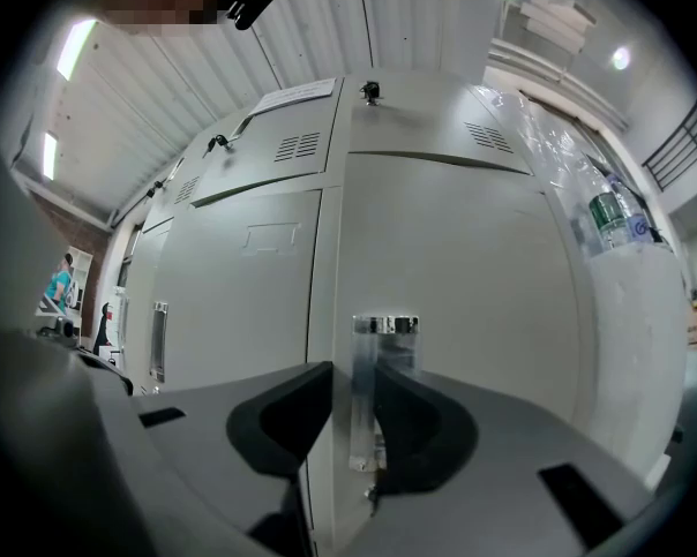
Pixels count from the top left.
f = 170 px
1. Going by depth from the camera, is the spot at (319,183) the nearer one relative to the spot at (462,243)? (yes/no)
No
2. How much farther into the scene does the spot at (294,188) lie than the spot at (455,333)? (Unit: centimetres) No need to be exact. Answer in a sentence.
The spot at (294,188) sits 8 centimeters further back.
3. What's the distance from my viewpoint to the spot at (249,246)? (Unit: centimetres) No need to be exact. Tell me briefly.
Depth: 18 centimeters.
4. The spot at (464,152) is less than 10 centimeters from camera, true? (yes/no)
No
5. what is distance of the spot at (488,294) to the camera
(Unit: centimetres) No need to be exact. Answer in a sentence.
I'd say 12 centimeters.
